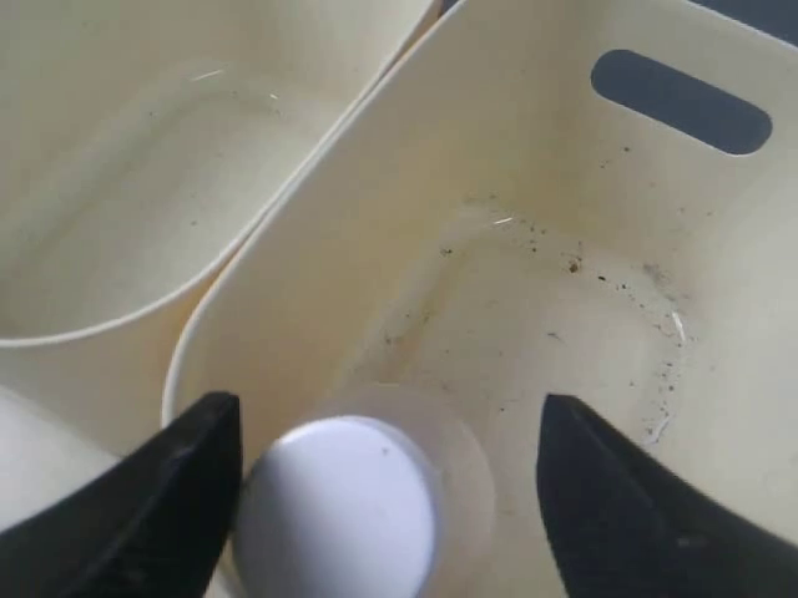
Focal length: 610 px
The distance from the gripper fingertips to the bottle at (x=338, y=503) is what?
(A) 0.5 inches (B) 1.0 inches (C) 0.3 inches
B
